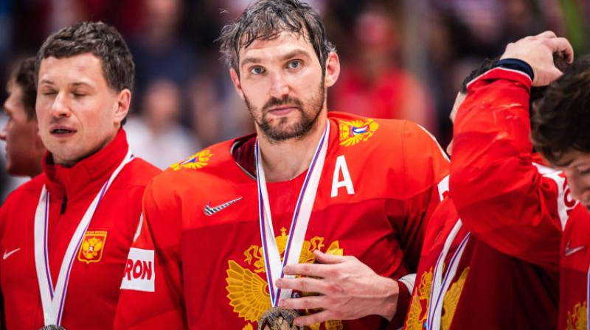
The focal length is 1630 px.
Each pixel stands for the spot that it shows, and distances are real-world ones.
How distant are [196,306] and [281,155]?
0.72m

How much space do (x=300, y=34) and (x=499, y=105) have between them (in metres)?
1.75

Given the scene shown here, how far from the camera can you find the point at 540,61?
479 cm

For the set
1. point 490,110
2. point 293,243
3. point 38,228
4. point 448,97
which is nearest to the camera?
point 490,110

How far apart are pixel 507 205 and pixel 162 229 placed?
84.8 inches

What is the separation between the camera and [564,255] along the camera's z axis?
172 inches

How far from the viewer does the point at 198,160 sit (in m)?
6.73

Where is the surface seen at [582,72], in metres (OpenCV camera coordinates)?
(0.70, -0.23, 3.99)

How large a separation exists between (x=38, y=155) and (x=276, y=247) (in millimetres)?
2721

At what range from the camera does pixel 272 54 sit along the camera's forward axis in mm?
6102

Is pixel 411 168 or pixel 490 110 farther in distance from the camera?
pixel 411 168

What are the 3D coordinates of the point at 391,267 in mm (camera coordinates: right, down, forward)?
(358, 380, 6016)

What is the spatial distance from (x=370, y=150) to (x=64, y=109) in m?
1.43

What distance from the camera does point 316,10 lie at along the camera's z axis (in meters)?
6.69

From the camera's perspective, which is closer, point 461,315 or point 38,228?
point 461,315

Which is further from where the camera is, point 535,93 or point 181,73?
point 181,73

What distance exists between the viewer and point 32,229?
23.7ft

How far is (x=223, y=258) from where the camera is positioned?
6.12 meters

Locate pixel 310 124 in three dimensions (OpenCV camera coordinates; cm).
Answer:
(6, -16, 619)

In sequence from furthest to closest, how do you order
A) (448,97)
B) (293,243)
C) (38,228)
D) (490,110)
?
(448,97) → (38,228) → (293,243) → (490,110)

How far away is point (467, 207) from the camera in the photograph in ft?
15.0

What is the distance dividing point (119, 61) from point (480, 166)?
10.4 ft

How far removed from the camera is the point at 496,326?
472 cm
